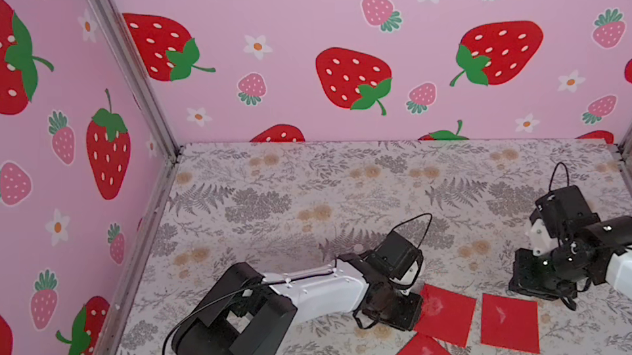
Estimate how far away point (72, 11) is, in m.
0.899
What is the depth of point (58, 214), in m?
0.838
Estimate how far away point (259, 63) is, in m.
1.083
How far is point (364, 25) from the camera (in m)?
1.016
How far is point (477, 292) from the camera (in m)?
0.981
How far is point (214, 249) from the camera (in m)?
1.053
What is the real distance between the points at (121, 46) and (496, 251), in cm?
90.6
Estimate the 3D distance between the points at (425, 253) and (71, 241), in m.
0.679
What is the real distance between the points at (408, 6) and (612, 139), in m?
0.676
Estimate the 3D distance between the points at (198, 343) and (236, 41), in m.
0.734
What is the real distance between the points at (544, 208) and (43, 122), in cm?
82.4
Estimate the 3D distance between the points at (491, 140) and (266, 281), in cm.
87.3
